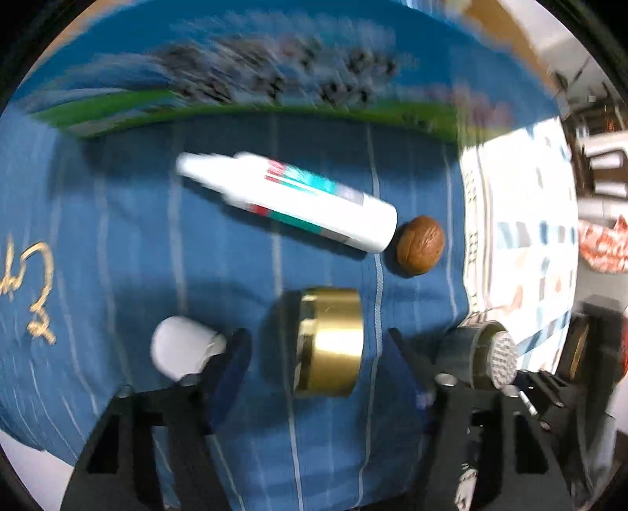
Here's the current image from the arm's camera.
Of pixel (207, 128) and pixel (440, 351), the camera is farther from pixel (440, 351).
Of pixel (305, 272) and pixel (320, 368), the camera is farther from pixel (305, 272).
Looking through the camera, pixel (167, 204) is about 123 mm away.
